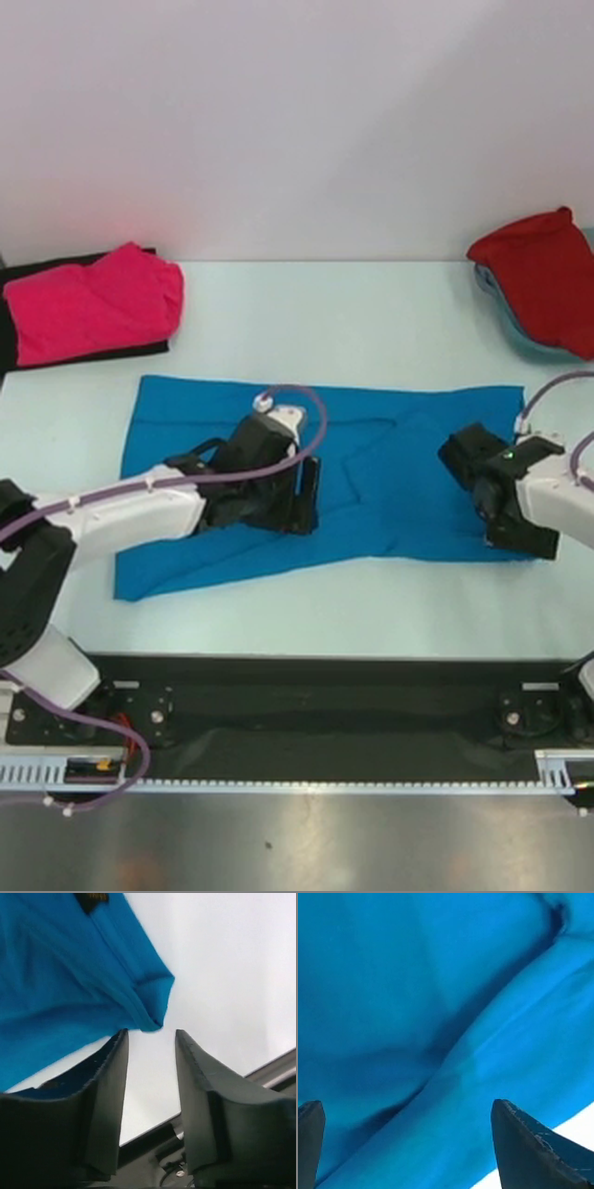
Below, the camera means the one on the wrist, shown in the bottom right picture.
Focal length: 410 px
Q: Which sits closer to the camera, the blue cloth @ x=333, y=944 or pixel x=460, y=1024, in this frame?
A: blue cloth @ x=333, y=944
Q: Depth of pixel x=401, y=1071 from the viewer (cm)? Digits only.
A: 17.1
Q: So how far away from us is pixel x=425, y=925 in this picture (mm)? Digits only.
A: 159
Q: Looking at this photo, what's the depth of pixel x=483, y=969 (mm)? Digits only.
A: 170
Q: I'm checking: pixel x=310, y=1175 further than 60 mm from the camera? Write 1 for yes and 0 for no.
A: 1
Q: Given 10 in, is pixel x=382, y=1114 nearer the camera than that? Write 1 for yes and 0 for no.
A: 1
